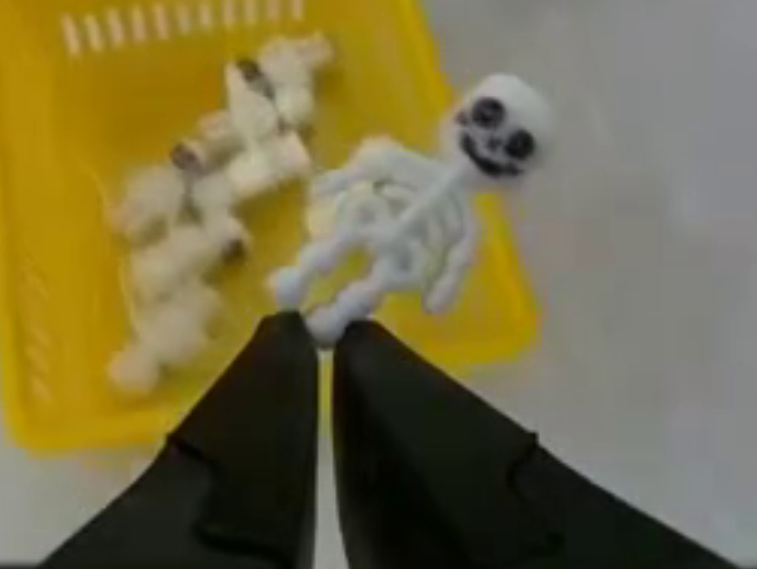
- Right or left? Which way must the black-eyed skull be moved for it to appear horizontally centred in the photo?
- Left.
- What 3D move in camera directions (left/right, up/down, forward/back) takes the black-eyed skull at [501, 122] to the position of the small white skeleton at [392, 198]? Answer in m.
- Left 0.010m, down 0.008m, forward 0.009m.
